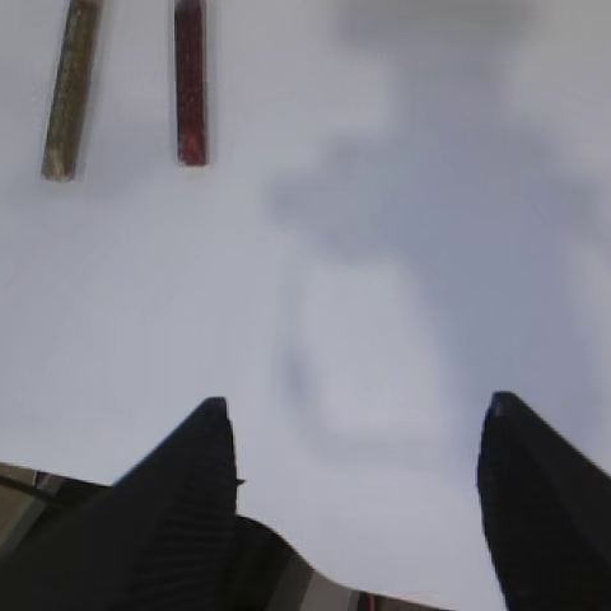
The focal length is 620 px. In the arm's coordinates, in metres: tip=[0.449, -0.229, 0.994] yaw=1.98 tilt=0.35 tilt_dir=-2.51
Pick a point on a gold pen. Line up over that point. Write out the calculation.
Gold pen: pixel (71, 89)
Where the gripper would land: (378, 297)
Offset right in the image ~ -0.159 m
Offset up in the image ~ 0.108 m
Image right, in the arm's axes = (cos(yaw), sin(yaw)) = (cos(1.98), sin(1.98)) = (-0.398, 0.917)
Image up, in the arm's axes = (-sin(yaw), cos(yaw)) = (-0.917, -0.398)
Move = offset right * image right + offset up * image up = -0.159 * (-0.398, 0.917) + 0.108 * (-0.917, -0.398) = (-0.036, -0.189) m
Goal = tip + move = (0.449, -0.229) + (-0.036, -0.189) = (0.413, -0.418) m
Distance to move = sqrt((-0.036)**2 + (-0.189)**2) = 0.192 m
Lined up already (within 0.02 m)? 0.192 >= 0.02, so no
